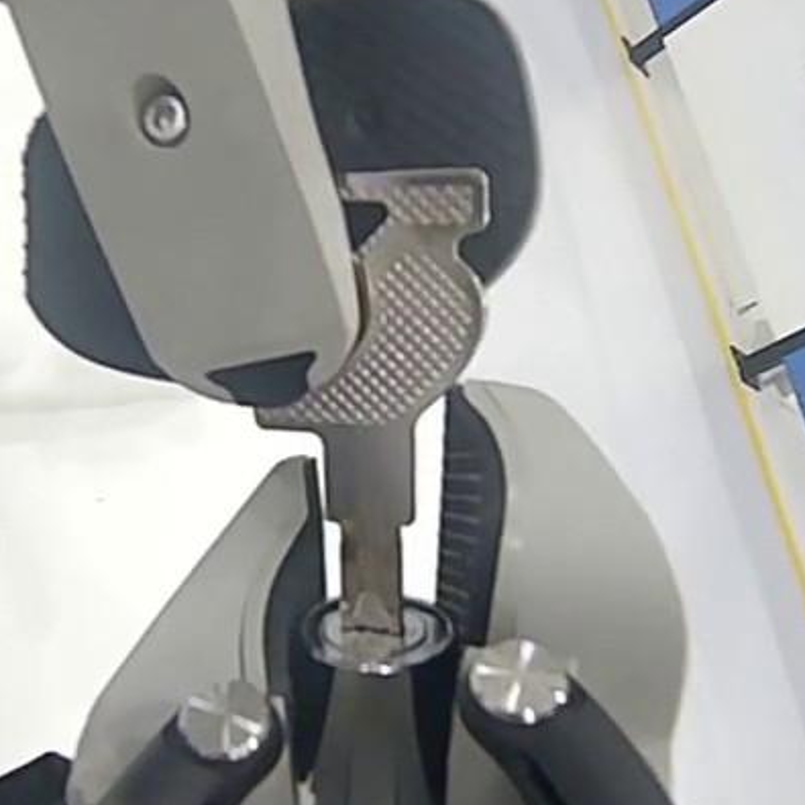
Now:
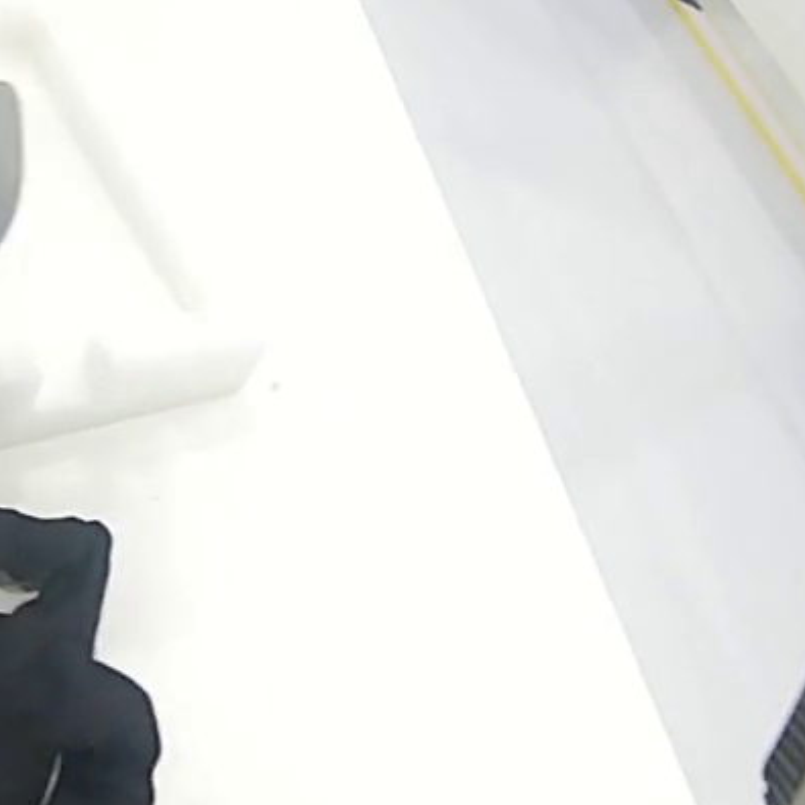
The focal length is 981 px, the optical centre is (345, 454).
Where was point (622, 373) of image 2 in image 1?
hidden
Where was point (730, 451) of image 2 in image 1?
hidden
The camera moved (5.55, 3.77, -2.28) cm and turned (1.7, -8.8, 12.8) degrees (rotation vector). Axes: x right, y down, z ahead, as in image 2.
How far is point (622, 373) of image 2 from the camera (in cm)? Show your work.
In image 1: hidden, so can't triangulate
Depth by eye ≈ 205.0 cm
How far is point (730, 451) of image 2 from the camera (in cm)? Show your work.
In image 1: hidden, so can't triangulate
Depth by eye ≈ 209.2 cm
